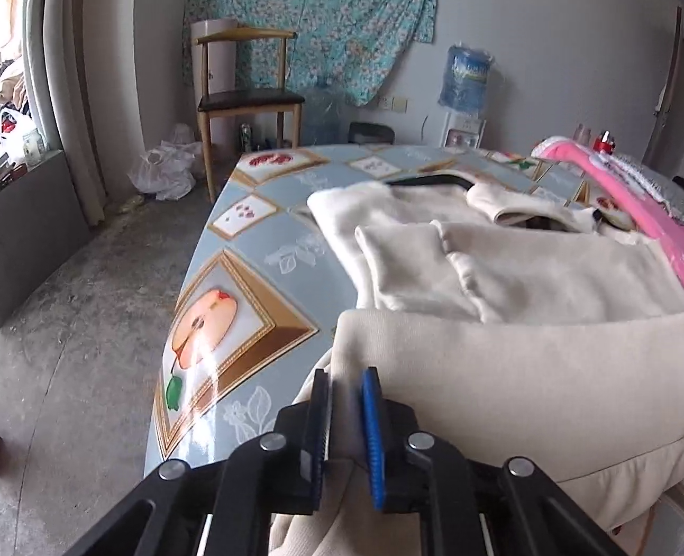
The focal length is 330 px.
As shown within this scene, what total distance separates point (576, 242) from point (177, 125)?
1637 millimetres

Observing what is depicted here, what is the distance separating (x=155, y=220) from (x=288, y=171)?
0.984 meters

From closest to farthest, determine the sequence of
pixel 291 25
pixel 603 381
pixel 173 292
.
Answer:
pixel 603 381 < pixel 173 292 < pixel 291 25

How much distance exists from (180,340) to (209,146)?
106.5 cm

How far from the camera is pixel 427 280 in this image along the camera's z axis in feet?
0.726

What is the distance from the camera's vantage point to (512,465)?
0.061 m

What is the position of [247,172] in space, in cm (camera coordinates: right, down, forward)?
(-12.3, -14.1, 40.0)

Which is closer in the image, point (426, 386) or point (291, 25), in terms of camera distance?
point (426, 386)

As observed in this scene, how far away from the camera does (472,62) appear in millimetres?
1315

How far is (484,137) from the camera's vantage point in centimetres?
175.1

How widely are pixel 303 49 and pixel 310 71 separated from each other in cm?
13.6

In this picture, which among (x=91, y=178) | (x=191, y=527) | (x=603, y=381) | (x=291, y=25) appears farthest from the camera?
(x=291, y=25)

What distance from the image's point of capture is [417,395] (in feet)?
0.409

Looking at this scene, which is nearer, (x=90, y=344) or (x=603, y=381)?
(x=603, y=381)

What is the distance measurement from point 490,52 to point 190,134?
67.42 inches

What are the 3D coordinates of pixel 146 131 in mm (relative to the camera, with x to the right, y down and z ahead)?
(-850, -661, 1137)

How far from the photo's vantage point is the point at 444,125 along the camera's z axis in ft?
5.261

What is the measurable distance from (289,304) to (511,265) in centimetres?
19.2

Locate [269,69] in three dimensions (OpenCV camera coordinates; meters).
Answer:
(-0.383, -1.133, 1.460)

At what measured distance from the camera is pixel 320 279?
24.1cm

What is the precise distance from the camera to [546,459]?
110 mm

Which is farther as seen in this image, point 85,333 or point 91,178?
point 91,178

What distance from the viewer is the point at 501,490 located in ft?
0.191
